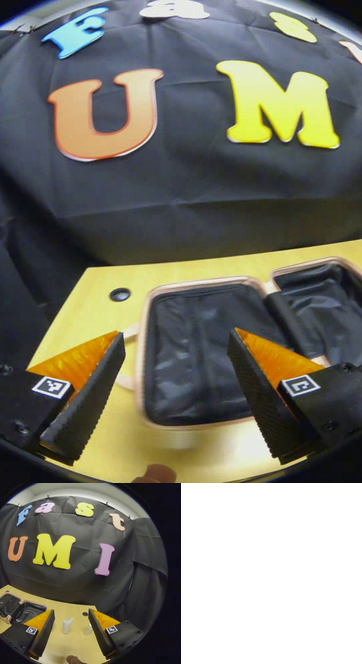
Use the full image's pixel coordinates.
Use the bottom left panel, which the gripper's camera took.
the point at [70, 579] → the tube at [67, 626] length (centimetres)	45
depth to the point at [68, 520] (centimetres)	61
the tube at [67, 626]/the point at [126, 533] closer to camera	tube at [67, 626]
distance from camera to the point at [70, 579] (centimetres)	70
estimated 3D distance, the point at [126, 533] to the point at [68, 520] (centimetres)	59
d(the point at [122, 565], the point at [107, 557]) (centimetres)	21
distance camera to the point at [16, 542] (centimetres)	50
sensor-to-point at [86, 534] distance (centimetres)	66
